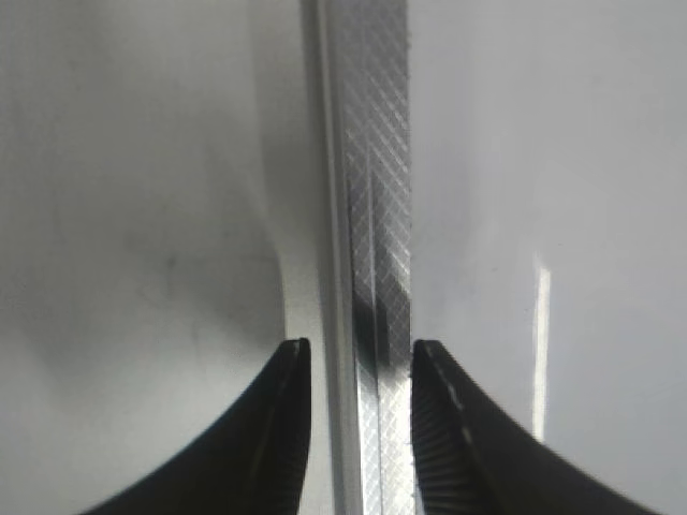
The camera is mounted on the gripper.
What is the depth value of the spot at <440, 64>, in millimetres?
about 131 millimetres
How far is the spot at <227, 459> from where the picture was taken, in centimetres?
about 7.3 centimetres
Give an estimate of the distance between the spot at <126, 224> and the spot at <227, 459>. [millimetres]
about 68 millimetres
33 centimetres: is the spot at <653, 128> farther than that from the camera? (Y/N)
N
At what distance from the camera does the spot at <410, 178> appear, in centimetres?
about 13.5 centimetres
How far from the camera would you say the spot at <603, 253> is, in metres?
about 0.160 metres
